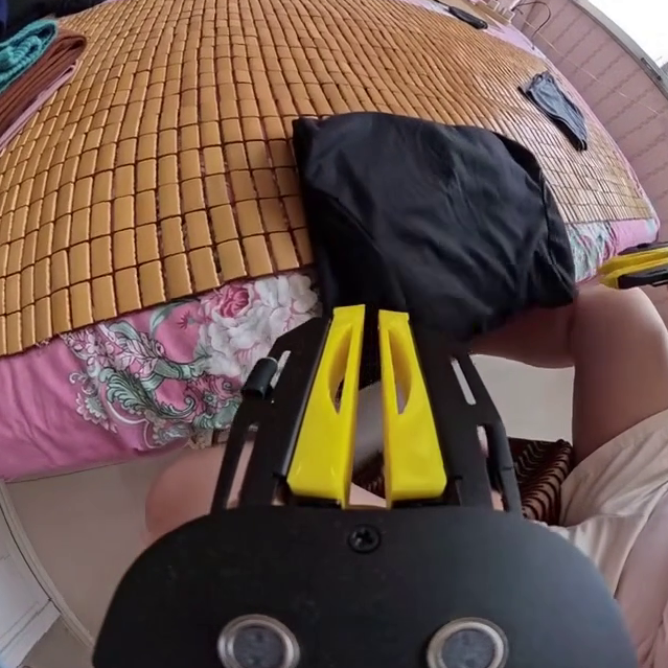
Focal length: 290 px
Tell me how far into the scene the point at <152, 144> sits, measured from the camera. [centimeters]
28.5 centimeters
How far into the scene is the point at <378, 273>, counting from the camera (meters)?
0.306 meters
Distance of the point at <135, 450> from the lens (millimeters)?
267 millimeters
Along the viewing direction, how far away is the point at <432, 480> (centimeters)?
6.3 centimeters
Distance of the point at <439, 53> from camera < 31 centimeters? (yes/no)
no
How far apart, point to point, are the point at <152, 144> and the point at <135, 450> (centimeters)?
35.3 centimeters
